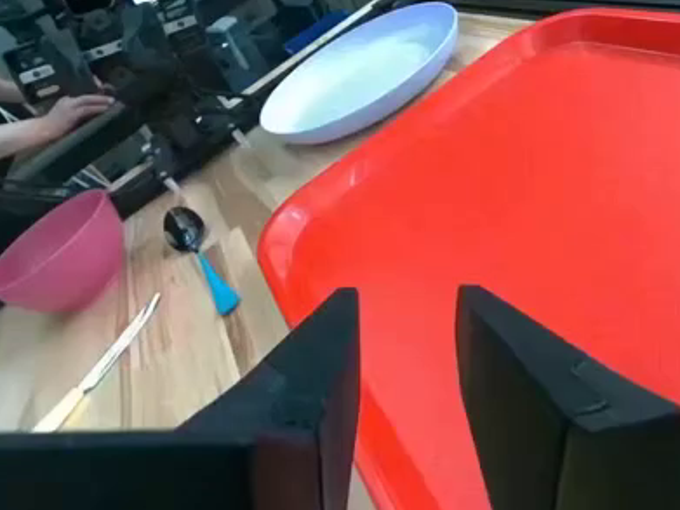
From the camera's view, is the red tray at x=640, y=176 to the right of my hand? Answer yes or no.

Yes

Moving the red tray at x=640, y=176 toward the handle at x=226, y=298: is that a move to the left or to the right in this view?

left

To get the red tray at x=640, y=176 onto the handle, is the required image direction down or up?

down

